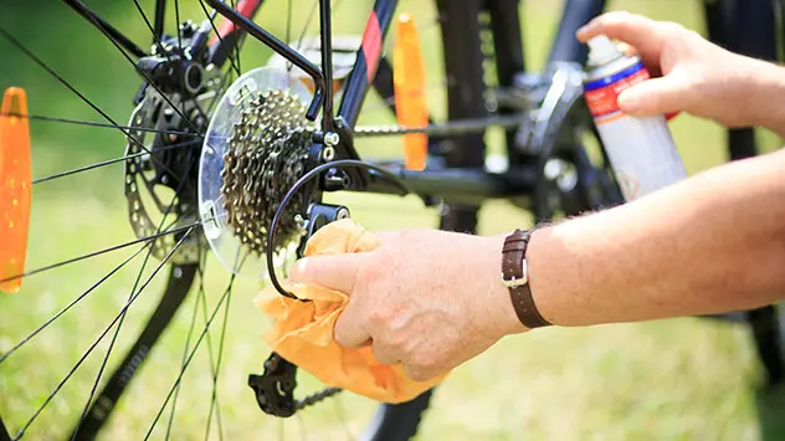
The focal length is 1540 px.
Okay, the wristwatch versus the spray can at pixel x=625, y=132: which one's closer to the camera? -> wristwatch
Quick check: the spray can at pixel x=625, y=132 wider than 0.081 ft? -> Yes.
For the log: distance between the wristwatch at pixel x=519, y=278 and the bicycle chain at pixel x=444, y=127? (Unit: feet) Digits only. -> 1.5
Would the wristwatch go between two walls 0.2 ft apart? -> Yes.
